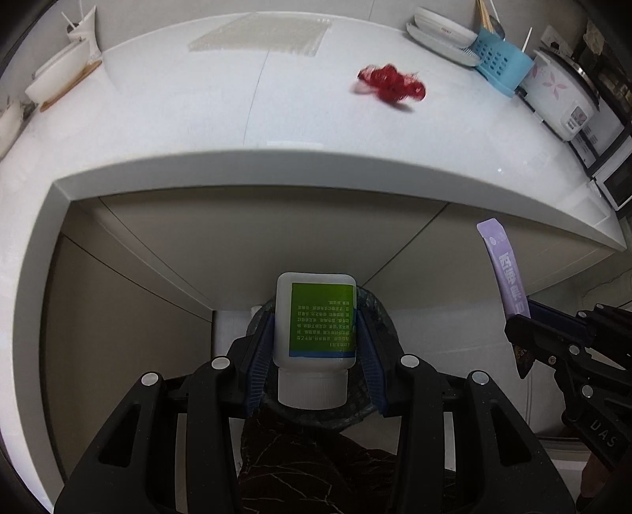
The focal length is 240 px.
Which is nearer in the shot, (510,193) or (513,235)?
(510,193)

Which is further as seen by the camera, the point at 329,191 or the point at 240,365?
the point at 329,191

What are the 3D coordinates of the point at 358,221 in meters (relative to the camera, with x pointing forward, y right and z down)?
(0.271, 0.051, -0.043)

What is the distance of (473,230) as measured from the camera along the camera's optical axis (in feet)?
0.939

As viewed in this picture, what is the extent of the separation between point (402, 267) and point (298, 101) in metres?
0.335

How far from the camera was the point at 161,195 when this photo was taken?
20.0cm

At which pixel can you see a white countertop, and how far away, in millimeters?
(158, 119), 148 millimeters

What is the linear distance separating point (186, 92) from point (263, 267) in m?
0.288

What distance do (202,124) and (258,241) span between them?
17.9 cm

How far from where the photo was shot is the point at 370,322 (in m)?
0.105

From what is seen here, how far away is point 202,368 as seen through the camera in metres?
0.073

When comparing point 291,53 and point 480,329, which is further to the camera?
point 480,329

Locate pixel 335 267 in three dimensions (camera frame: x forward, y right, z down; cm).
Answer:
(41.0, 3.6, 1.3)

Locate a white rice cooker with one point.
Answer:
(561,95)

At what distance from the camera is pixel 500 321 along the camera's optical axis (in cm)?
100.2

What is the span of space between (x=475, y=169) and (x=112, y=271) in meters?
0.455

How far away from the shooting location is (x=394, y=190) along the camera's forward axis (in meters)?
0.184

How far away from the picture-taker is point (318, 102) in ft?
0.556

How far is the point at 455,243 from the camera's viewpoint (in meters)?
0.324
